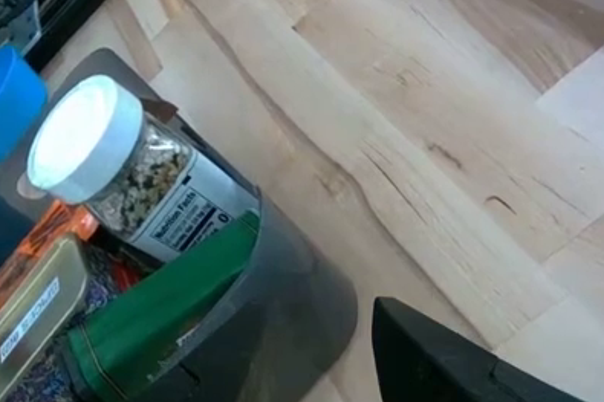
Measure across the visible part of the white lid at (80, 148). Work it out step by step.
Real size: about 4.2 cm
Edge pixels: (48, 192), (124, 88)
Size in the image = sqrt((124 - 48)^2 + (192 - 88)^2) = 129 px
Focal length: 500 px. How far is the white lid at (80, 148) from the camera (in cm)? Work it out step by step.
Distance = focal length * real size / size in the image = 500 * 4.2 / 129 = 16.3 cm
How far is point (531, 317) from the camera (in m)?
0.17
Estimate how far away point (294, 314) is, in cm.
16.5
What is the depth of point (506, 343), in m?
0.17
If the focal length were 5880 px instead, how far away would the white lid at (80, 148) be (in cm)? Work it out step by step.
Distance = focal length * real size / size in the image = 5880 * 4.2 / 129 = 191.4 cm
